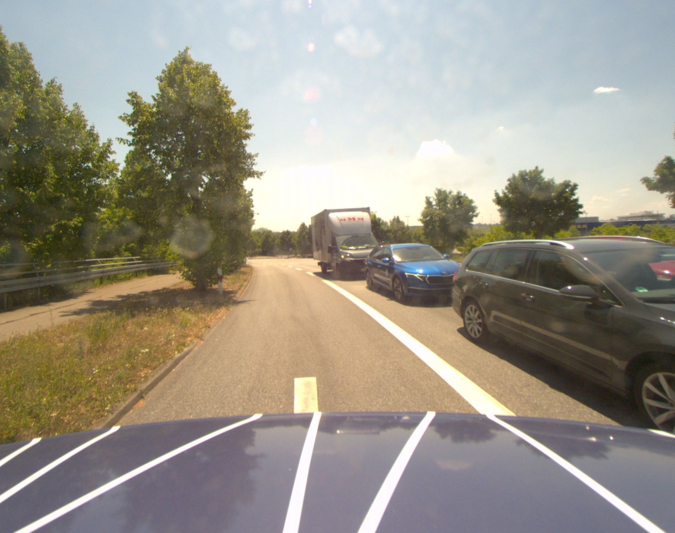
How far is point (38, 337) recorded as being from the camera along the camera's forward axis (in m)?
6.10

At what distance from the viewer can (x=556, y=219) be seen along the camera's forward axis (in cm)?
3234

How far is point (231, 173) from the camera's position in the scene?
36.9ft

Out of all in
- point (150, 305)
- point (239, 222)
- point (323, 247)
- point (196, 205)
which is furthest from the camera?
point (239, 222)

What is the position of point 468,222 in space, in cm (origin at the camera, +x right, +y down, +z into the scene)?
(1525, -524, 4015)

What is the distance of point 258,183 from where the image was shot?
1165cm

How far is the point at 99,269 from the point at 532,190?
34.9 m

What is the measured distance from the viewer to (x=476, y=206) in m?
41.3

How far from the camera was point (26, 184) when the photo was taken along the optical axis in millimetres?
11601

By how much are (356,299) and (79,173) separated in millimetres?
10163

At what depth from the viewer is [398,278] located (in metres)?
8.41

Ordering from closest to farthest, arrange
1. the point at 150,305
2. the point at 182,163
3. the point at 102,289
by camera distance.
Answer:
the point at 150,305
the point at 182,163
the point at 102,289

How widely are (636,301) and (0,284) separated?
1322 cm

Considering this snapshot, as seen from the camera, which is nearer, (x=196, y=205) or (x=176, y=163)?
(x=196, y=205)

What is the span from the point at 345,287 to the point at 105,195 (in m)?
9.38

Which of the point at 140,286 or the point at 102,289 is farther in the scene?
the point at 140,286

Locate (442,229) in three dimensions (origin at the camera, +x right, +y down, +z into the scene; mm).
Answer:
(13112, -4740, 43146)

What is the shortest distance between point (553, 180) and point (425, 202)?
49.8 feet

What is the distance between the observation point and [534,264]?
159 inches

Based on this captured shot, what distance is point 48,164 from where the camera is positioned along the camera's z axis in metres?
10.1

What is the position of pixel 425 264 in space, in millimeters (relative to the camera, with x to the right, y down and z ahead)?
(2303, -74, 9095)

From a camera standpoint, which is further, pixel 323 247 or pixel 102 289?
pixel 323 247

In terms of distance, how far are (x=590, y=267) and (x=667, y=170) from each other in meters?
23.4
